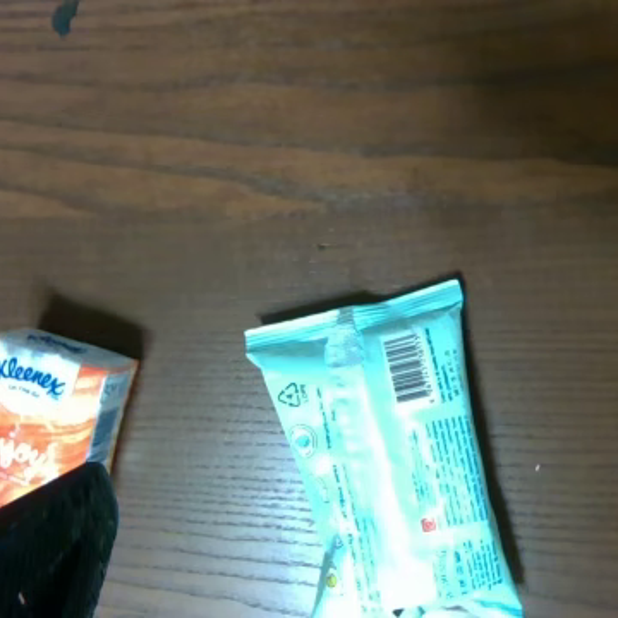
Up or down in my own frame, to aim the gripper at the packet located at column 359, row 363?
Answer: Down
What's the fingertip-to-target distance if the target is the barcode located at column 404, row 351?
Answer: About 11.4 cm
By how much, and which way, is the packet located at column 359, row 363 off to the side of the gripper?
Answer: Left by 1.0 cm
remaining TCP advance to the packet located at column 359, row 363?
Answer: About 10.7 cm
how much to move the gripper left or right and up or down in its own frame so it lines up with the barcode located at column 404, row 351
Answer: Right by 0.6 cm, down by 3.0 cm
